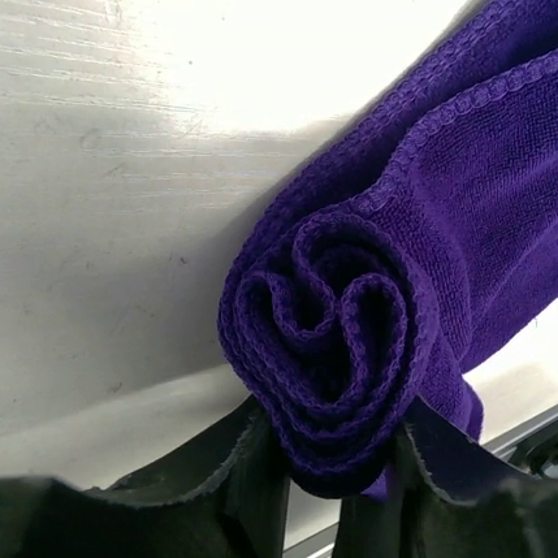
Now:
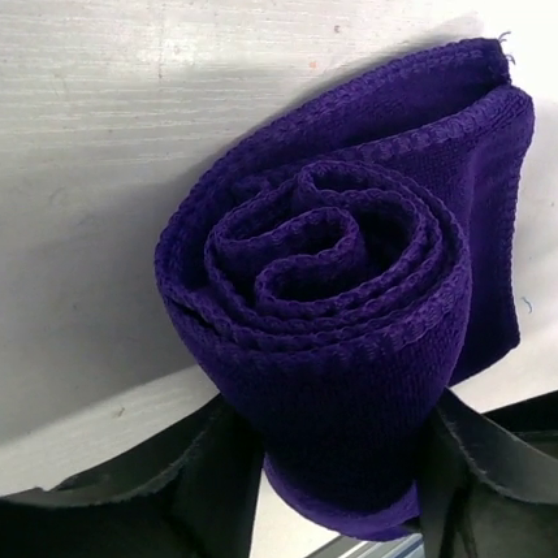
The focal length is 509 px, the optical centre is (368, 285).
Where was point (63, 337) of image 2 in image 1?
[70, 297]
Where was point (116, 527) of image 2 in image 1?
on the gripper
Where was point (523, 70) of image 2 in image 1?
out of view
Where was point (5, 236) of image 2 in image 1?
[25, 174]
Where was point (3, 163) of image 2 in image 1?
[35, 89]
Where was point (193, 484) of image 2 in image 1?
on the gripper
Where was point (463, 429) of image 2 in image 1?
on the gripper
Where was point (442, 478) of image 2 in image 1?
on the gripper
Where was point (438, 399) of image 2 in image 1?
on the gripper
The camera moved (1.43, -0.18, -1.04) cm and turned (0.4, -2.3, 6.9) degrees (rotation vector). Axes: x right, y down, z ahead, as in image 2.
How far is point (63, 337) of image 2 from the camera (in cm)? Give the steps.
In image 1: (70, 297)
Lens distortion: small
Without the rotation = (70, 297) rotated by (-0.4, 2.3, -6.9) degrees = (100, 334)
Parallax in x = 100 − 63 = 37 px
Pixels from centre = 100 − 368 = -268 px
Depth = (focal length × move right − pixels from centre × move ahead) ÷ parallax = (509 × 1.43 − (-268) × (-1.04)) ÷ 37 = (727.87 − 278.72) ÷ 37 = 449.15 ÷ 37 = 12.1 cm
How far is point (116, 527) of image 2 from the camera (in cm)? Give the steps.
In image 1: it moves with the camera, so can't triangulate
Depth ≈ 5.4 cm
